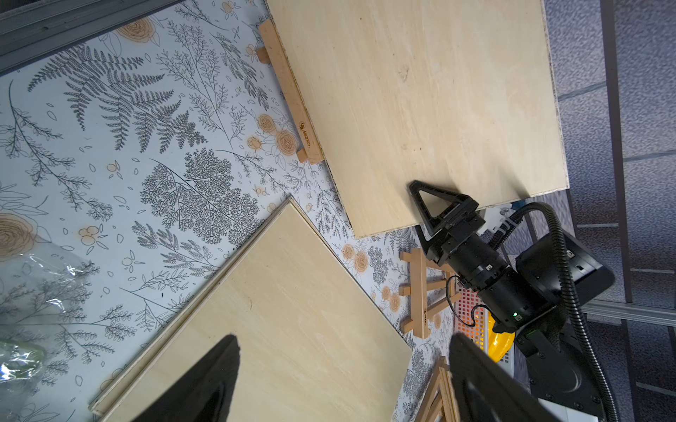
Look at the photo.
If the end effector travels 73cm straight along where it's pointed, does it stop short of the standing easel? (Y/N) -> N
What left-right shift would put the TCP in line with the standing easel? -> left: 7.3cm
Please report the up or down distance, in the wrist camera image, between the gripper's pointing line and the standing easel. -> up: 7.1cm
